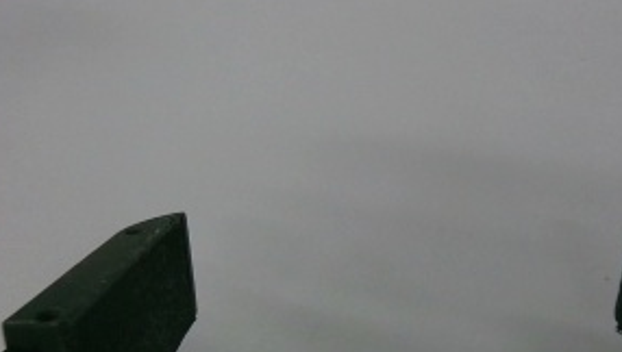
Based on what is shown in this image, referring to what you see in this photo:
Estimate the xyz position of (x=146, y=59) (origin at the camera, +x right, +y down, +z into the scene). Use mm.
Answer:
(-67, -48, 205)

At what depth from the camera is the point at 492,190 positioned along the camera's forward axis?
13.4 centimetres

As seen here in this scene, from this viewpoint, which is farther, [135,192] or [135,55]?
[135,55]

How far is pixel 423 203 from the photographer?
13.5cm

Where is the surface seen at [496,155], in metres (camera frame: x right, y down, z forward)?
(0.058, -0.006, 0.142)

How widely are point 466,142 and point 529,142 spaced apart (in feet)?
0.07

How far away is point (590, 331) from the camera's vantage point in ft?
0.34

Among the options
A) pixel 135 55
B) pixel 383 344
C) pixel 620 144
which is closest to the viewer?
pixel 383 344

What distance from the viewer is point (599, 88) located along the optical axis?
15.6 centimetres

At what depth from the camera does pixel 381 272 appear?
122mm

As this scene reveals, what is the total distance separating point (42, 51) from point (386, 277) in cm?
18.6

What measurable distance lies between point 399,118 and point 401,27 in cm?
5.6

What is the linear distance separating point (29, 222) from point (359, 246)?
102mm

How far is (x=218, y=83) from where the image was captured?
187 mm

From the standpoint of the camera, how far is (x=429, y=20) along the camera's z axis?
0.647ft

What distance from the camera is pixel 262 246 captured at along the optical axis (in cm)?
13.4

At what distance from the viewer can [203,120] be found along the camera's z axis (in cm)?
17.4

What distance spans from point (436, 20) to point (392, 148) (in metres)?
0.08

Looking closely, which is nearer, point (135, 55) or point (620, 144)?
point (620, 144)

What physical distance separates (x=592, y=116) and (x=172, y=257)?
5.46 inches

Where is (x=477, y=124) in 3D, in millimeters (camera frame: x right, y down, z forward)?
(55, -17, 153)

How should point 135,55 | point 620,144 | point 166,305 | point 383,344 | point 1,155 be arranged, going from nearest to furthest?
1. point 166,305
2. point 383,344
3. point 620,144
4. point 1,155
5. point 135,55
